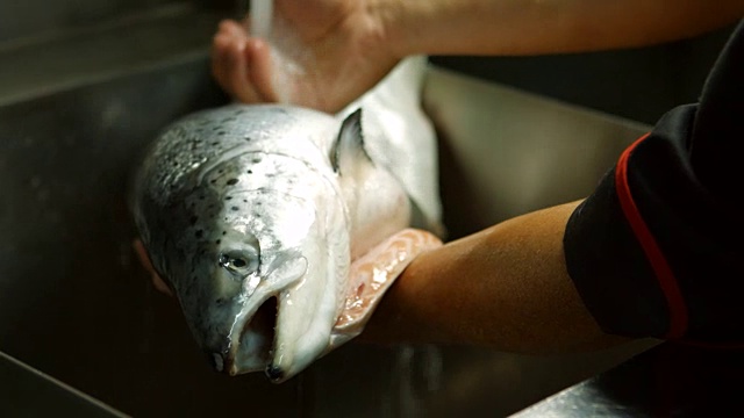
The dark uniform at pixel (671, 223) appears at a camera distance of 50 inches.
